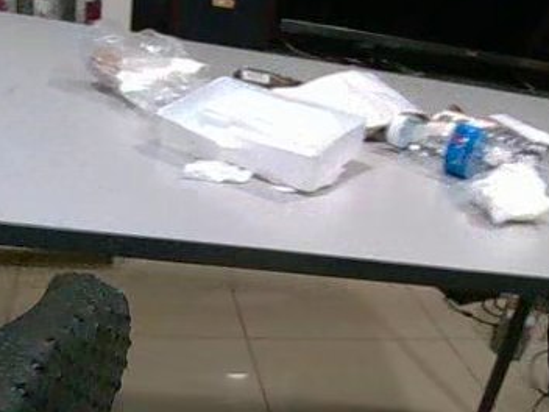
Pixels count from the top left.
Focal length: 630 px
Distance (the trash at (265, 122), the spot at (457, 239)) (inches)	7.1
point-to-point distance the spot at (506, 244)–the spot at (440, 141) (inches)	7.5
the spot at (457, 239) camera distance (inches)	17.8
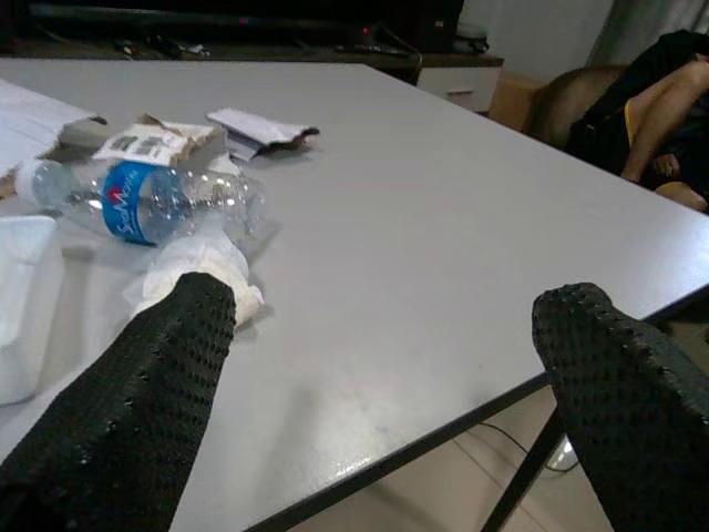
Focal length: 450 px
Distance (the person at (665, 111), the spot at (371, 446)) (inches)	58.4
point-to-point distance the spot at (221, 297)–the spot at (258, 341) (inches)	5.6
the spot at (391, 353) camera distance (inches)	9.3
